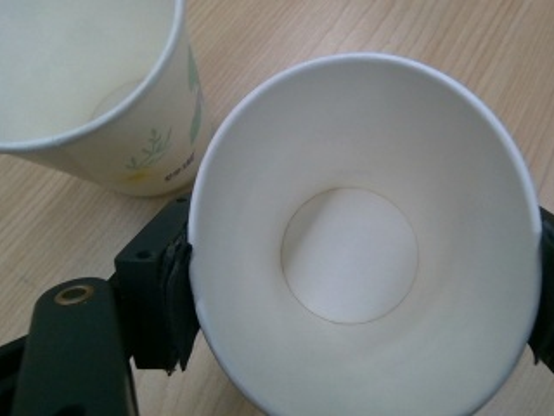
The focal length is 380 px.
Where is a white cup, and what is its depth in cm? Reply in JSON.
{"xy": [366, 219], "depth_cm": 14.0}
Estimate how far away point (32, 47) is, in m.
0.123
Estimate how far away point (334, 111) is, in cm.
9.5
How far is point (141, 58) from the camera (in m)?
0.150
